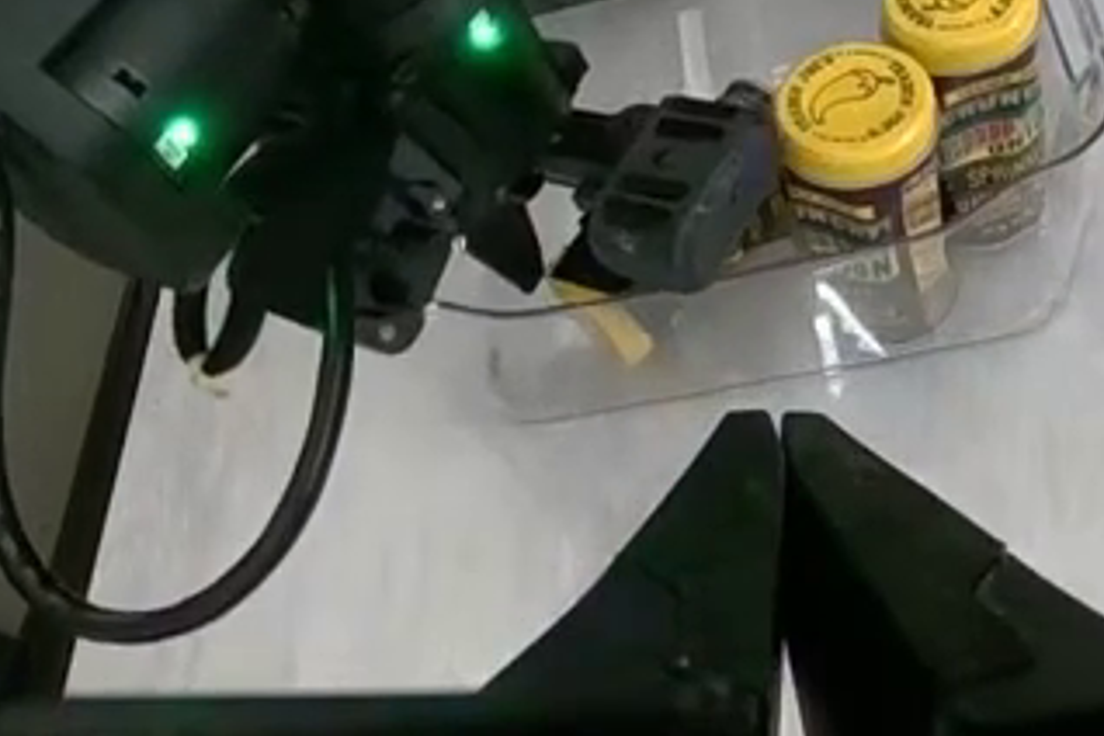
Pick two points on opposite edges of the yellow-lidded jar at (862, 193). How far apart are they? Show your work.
Physical size ~ 4.6 cm
Edge pixels: (791, 200), (940, 186)
Apparent size = sqrt((940 - 791)**2 + (200 - 186)**2) = 150 px
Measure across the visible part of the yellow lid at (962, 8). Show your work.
Physical size ~ 4.7 cm
Edge pixels: (887, 8), (1039, 8)
Apparent size = 1039 - 887 = 152 px
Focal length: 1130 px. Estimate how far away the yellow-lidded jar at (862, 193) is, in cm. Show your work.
Distance = focal length * physical size / apparent size = 1130 * 4.6 / 150 = 34.7 cm
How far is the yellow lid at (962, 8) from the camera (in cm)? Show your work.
Distance = focal length * physical size / apparent size = 1130 * 4.7 / 152 = 34.9 cm
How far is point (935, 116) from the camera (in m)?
0.345
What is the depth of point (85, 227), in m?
0.232
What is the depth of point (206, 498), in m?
0.461
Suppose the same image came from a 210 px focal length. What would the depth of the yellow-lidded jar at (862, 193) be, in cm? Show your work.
Distance = focal length * physical size / apparent size = 210 * 4.6 / 150 = 6.4 cm
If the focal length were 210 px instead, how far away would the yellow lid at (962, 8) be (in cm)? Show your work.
Distance = focal length * physical size / apparent size = 210 * 4.7 / 152 = 6.5 cm
